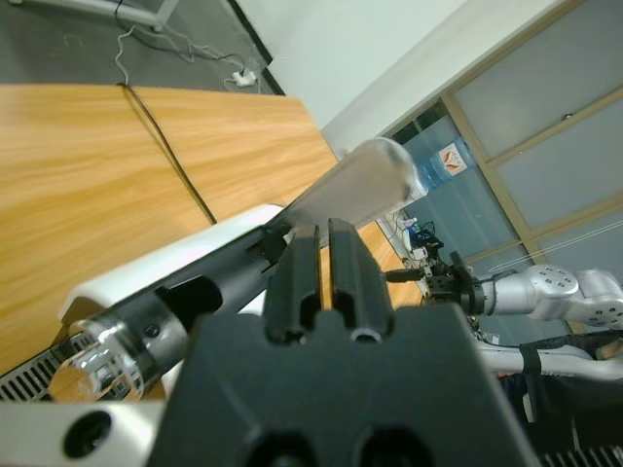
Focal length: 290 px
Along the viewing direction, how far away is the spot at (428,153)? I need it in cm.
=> about 246.9 centimeters
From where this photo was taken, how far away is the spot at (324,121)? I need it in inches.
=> about 94.2 inches
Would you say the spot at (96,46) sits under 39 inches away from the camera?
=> no
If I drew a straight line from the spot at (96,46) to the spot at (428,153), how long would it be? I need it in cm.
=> about 230.0 centimeters
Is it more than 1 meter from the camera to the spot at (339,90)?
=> yes
